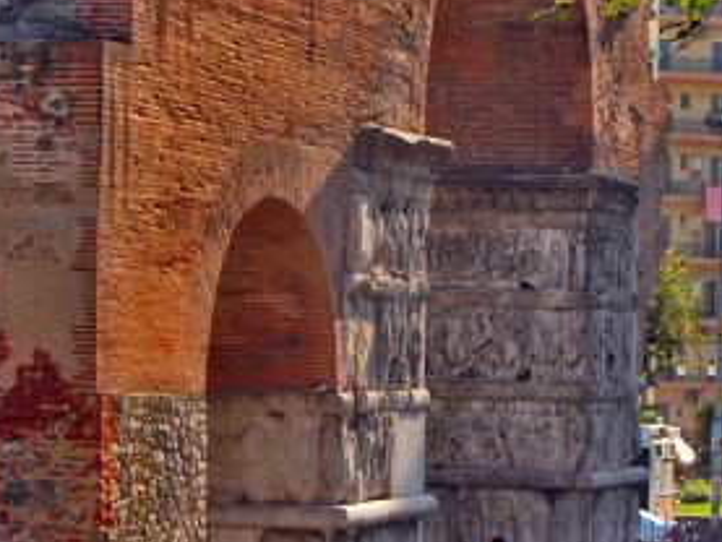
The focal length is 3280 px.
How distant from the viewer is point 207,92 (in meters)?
22.1

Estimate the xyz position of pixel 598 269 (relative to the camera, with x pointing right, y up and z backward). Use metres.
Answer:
(2.30, 0.01, -31.84)

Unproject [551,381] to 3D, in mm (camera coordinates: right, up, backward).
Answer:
(1828, -1064, -31539)

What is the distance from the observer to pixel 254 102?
22985 millimetres

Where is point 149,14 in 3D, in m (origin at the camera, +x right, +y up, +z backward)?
(-1.36, 1.65, -21.12)

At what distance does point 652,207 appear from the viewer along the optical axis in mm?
35594

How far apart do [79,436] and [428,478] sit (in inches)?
449

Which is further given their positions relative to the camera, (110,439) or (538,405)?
(538,405)

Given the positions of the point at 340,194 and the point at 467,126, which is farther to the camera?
the point at 467,126

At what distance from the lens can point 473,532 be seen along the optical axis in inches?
1245

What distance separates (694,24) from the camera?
12813 mm

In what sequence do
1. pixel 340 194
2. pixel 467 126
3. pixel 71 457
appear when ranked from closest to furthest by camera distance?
pixel 71 457 < pixel 340 194 < pixel 467 126

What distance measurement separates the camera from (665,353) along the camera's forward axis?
71203 mm

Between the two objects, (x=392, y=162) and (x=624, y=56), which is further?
(x=624, y=56)

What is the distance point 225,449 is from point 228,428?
156 millimetres

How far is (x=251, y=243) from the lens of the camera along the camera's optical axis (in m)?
24.4

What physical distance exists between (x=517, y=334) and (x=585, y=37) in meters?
2.94

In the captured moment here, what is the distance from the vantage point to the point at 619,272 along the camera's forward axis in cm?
3271

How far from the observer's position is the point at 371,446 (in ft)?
83.5

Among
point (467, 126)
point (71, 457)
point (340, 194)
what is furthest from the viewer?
point (467, 126)

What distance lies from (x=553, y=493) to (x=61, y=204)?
12.0 meters

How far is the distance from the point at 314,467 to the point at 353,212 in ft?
6.74

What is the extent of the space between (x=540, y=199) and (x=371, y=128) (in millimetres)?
6158
